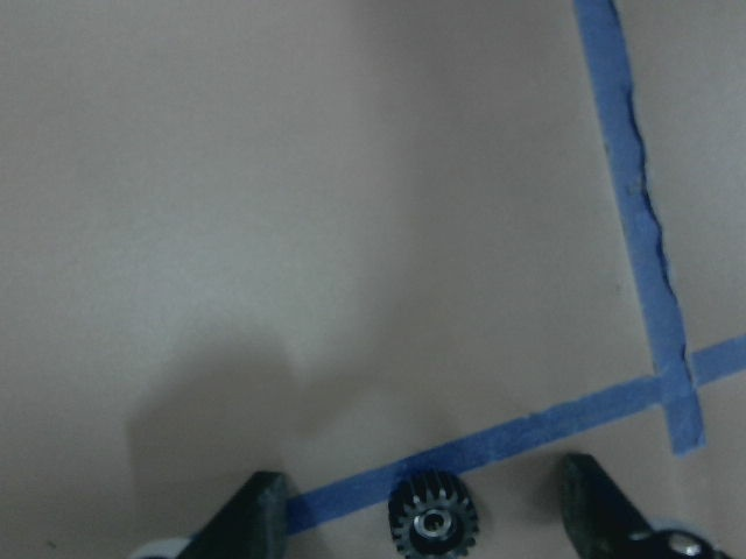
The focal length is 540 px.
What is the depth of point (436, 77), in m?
0.12
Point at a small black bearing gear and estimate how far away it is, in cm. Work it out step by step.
Position in the image: (431, 507)
Endpoints: (389, 514), (476, 514)
Span in the image = 476 − 389 = 87 px
True span ≈ 2.1 cm
Depth = focal length × true span / span in the image = 540 × 2.1 / 87 = 13.0 cm
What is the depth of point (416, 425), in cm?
13.7
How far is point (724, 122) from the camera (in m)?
0.13
